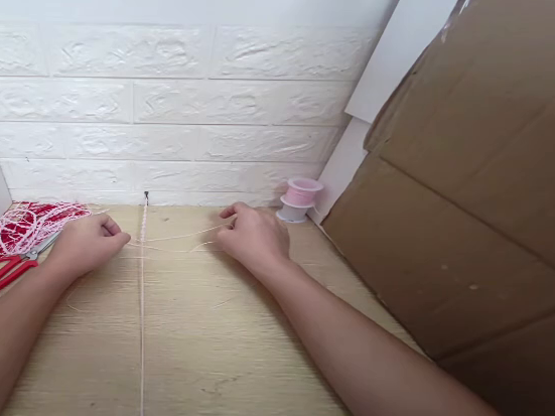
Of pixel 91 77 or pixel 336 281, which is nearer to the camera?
pixel 91 77

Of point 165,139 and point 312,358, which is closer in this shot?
point 312,358

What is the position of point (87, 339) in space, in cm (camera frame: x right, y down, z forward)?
(-18.5, 18.1, 28.3)

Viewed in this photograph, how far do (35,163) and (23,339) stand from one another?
13.55 inches

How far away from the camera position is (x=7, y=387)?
0.666 feet

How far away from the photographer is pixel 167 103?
0.41 meters

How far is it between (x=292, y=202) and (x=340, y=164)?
0.332 ft

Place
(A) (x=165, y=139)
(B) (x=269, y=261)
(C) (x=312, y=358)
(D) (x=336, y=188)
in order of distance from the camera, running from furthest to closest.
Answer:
(D) (x=336, y=188), (A) (x=165, y=139), (B) (x=269, y=261), (C) (x=312, y=358)

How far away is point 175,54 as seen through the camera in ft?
1.21

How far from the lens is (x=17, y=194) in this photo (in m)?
0.43

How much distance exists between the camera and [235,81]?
421 millimetres

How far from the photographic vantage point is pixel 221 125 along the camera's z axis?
0.46 m

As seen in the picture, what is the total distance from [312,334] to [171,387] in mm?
148

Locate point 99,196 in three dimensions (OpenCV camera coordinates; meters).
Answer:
(-0.295, -0.028, 0.488)

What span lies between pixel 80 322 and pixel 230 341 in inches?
6.44

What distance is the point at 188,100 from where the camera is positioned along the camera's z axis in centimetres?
41.6

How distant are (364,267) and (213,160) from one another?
0.28m

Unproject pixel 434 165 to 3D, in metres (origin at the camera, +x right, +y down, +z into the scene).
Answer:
(0.138, -0.054, 0.386)

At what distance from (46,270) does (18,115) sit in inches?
11.53

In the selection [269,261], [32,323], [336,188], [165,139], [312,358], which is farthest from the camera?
[336,188]

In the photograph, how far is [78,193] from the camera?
473 mm

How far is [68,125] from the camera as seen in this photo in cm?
38.0

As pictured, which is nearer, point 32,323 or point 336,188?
point 32,323
